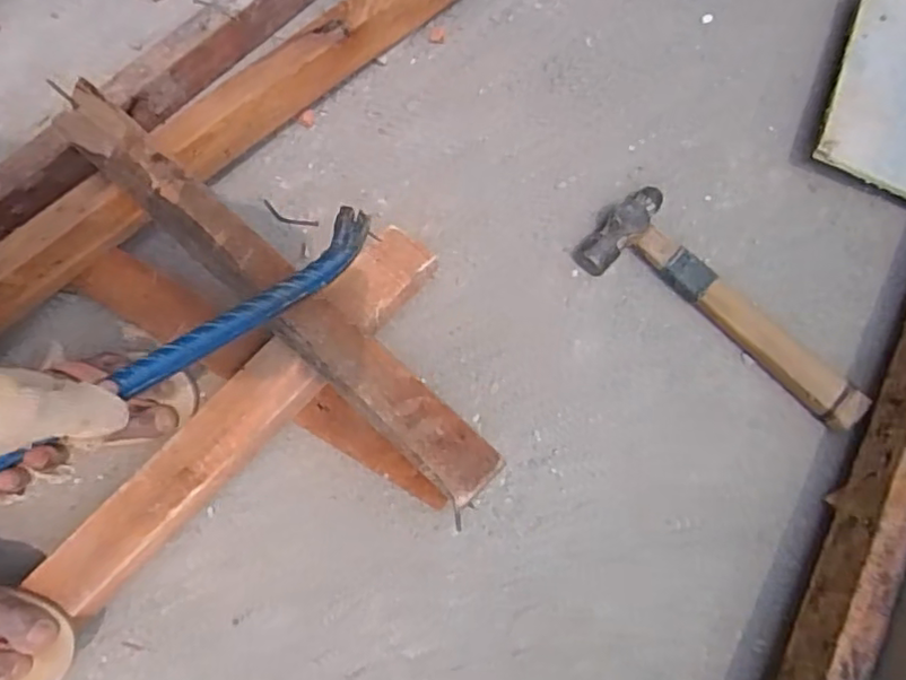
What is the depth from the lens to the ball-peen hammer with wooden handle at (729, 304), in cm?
66.8
